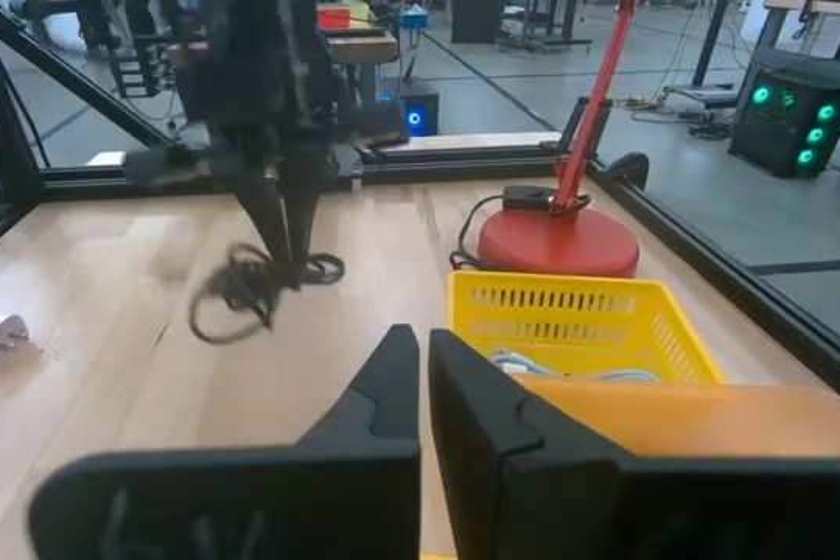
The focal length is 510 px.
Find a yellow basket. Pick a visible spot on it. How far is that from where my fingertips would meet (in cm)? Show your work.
Where the fingertips would meet: at (435, 365), depth: about 10.9 cm
Yellow basket: at (590, 325), depth: about 37.5 cm
Ahead = object depth - fingertip depth = 37.5 - 10.9 = 26.6 cm
Right of the fingertips: about 14.1 cm
Down from the fingertips: about 1.6 cm
Total distance = sqrt(ahead^2 + right^2 + down^2) = sqrt(26.6^2 + 14.1^2 + 1.6^2) = 30.1 cm
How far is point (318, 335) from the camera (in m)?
0.404
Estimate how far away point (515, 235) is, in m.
0.480
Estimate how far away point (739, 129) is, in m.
3.074
